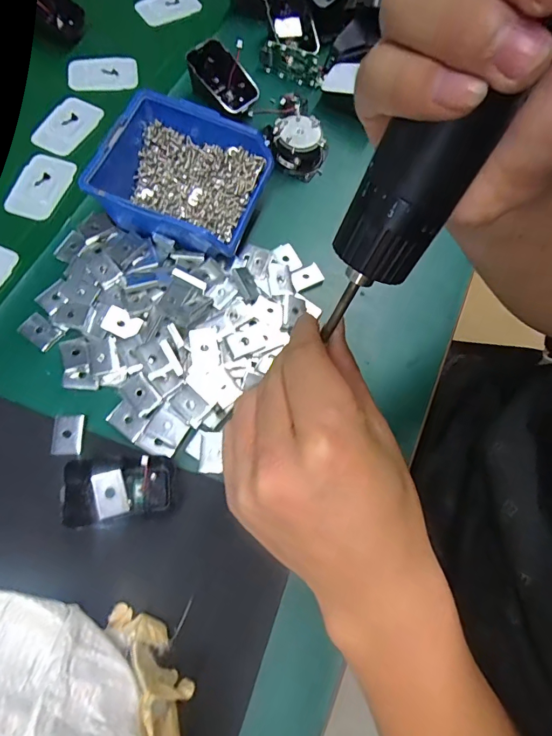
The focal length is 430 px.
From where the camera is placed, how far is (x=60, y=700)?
0.216 m

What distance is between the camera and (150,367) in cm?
31.7

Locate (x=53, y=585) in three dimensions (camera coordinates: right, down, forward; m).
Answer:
(-0.137, 0.134, 0.263)

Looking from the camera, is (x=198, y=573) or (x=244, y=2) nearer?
(x=198, y=573)

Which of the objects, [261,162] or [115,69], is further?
[115,69]

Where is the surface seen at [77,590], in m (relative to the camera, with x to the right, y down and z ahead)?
(-0.125, 0.140, 0.268)

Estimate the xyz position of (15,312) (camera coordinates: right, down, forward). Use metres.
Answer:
(-0.209, -0.044, 0.342)

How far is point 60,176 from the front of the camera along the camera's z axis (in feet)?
1.306

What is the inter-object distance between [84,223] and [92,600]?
0.292 m

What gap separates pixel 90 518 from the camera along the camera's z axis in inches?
10.42

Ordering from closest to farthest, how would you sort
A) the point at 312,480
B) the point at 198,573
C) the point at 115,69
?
1. the point at 312,480
2. the point at 198,573
3. the point at 115,69

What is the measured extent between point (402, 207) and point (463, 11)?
0.052 metres

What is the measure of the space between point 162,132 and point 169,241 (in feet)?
0.332

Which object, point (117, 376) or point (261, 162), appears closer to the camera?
point (117, 376)

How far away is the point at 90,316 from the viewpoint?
13.31 inches

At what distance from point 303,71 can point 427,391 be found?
13.93 inches

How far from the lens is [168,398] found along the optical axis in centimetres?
31.7

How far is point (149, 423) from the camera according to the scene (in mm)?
316

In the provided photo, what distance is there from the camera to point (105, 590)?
275mm

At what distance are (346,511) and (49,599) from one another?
0.212m

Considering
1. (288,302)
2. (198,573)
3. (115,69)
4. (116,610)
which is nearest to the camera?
(116,610)

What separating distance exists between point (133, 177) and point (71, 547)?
0.298 meters

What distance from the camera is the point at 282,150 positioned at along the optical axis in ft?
1.314
